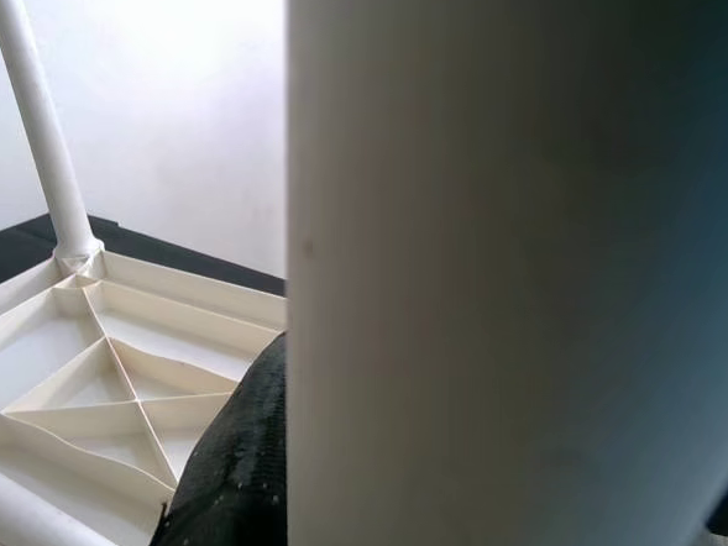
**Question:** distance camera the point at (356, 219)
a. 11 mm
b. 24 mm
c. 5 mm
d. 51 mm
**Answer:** d.

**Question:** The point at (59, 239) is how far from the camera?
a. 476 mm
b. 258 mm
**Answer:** a.

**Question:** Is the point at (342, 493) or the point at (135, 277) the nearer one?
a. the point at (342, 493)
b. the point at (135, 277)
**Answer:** a.

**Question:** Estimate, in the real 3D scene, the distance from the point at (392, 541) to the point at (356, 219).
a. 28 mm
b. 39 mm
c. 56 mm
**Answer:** b.

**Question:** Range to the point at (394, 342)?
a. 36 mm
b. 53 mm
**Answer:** b.

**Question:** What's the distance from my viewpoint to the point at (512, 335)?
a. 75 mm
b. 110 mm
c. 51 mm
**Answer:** c.

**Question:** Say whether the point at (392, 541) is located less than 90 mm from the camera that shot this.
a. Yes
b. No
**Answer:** a.

